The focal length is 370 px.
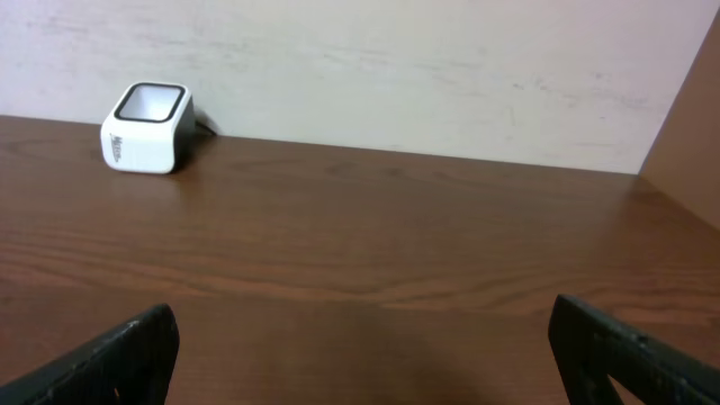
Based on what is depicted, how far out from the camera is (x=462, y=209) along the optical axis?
0.487 meters

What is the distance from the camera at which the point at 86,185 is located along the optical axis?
1.427 feet

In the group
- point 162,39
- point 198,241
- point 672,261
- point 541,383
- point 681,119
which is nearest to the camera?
point 541,383

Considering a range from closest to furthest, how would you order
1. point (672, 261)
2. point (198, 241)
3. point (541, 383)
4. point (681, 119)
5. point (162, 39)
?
point (541, 383)
point (198, 241)
point (672, 261)
point (162, 39)
point (681, 119)

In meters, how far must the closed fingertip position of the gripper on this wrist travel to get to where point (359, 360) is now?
0.198

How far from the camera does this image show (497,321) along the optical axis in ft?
1.057

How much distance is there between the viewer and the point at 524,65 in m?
0.561

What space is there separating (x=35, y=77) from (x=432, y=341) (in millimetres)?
678

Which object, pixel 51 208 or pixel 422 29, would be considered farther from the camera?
pixel 422 29

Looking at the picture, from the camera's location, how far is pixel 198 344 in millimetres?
269

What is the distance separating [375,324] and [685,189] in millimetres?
583

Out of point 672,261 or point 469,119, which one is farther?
point 469,119

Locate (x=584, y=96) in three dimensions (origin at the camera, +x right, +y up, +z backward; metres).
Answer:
(0.370, 0.170, -0.588)

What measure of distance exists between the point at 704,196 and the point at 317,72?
0.612m

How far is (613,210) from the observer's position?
534mm

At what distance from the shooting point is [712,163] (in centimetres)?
53.4

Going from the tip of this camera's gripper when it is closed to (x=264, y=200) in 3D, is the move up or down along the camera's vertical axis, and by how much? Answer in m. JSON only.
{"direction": "up", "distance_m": 0.035}

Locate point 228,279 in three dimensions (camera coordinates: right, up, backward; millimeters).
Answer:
(-115, -71, -329)

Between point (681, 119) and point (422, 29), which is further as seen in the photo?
point (681, 119)

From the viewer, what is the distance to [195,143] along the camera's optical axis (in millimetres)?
568

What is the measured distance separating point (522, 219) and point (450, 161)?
6.97 inches

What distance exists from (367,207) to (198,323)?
0.242 m

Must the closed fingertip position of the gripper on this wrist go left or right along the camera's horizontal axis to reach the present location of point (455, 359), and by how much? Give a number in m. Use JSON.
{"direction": "right", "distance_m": 0.077}

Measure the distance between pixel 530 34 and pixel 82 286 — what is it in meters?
0.630

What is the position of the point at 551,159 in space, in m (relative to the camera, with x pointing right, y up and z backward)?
(0.344, 0.074, -0.641)

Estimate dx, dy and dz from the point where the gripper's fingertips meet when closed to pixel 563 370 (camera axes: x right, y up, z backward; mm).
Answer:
(52, -8, 5)

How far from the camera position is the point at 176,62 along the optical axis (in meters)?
0.545
